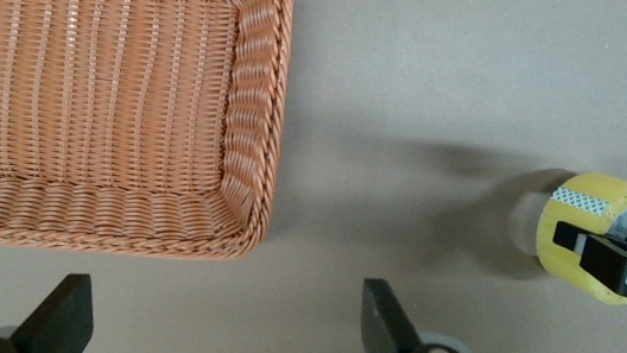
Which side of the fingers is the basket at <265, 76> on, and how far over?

1.7 centimetres to the right.

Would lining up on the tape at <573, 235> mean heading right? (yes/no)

Yes.

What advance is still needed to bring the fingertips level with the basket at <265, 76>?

About 20.0 centimetres.

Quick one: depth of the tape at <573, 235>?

About 41.3 centimetres.

